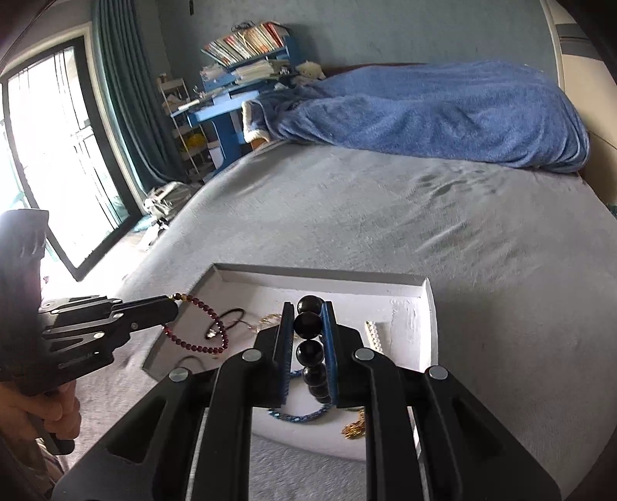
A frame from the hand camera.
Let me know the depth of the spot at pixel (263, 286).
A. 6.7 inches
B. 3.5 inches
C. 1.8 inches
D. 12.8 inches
D
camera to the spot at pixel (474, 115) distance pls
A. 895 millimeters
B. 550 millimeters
B
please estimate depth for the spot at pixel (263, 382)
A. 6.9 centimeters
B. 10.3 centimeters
A
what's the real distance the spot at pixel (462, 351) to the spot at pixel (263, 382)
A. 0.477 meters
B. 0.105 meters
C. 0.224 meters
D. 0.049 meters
C
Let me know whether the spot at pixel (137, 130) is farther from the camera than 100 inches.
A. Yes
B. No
B
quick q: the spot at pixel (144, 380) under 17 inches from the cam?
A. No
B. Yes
B
